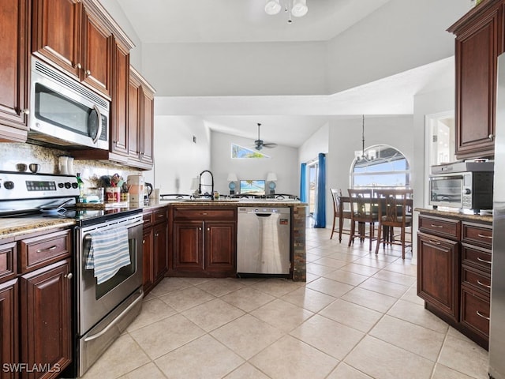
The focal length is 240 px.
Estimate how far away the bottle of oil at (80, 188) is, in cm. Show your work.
Endpoints: (79, 172), (82, 201)
True span ≈ 25.4 cm
Apparent span = √((82 - 79)² + (201 - 172)²) = 29 px
Depth = focal length × true span / apparent span = 240 × 25.4 / 29 = 210.2 cm
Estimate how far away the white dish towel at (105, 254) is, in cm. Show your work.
Endpoints: (105, 227), (105, 282)
True span ≈ 33.1 cm
Apparent span = 282 - 227 = 55 px
Depth = focal length × true span / apparent span = 240 × 33.1 / 55 = 144.4 cm
